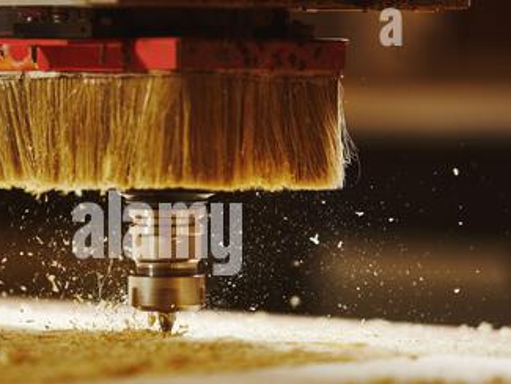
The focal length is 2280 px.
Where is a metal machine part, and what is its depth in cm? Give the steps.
Pixel: (169, 252)
Edges: (167, 331), (169, 192)
Size in the image = sqrt((169 - 167)^2 + (331 - 192)^2) = 139 px
Real size ≈ 9.3 cm
Distance = focal length * real size / size in the image = 2280 * 9.3 / 139 = 152.5 cm
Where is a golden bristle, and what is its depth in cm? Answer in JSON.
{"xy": [139, 132], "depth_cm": 152.2}
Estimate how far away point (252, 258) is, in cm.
188.5
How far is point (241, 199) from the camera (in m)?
1.91
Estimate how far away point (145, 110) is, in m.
1.52
